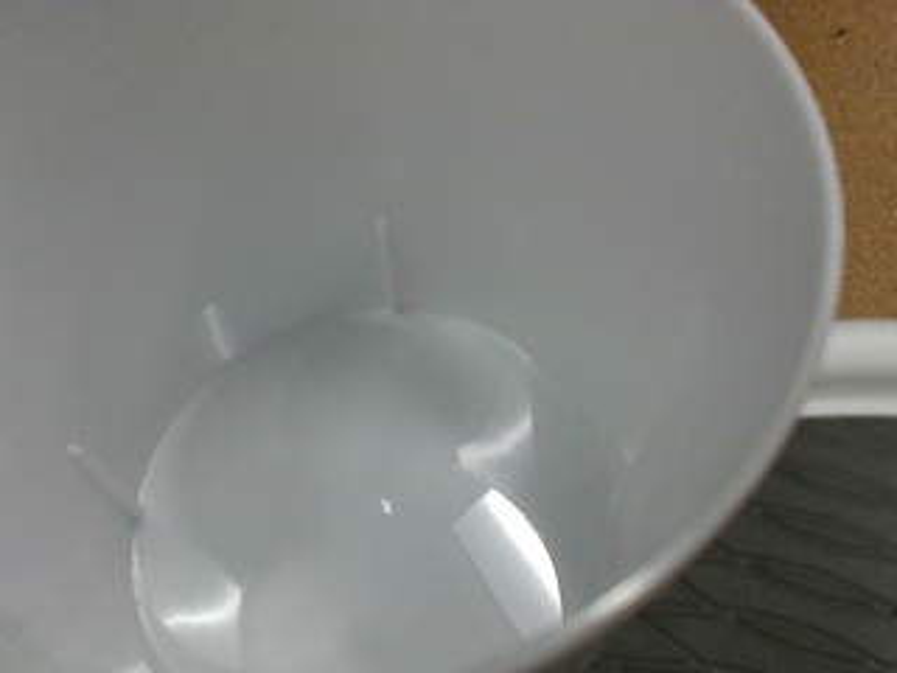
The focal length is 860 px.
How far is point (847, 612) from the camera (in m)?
0.149
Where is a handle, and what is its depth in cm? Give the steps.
Location: (856, 360)
Endpoints: (847, 321), (847, 416)
Size in the image = 416 - 321 = 95 px
Real size ~ 1.8 cm
Distance from the camera = focal length * real size / size in the image = 860 * 1.8 / 95 = 16.3 cm
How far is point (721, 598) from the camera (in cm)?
15.4
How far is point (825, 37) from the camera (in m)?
0.500
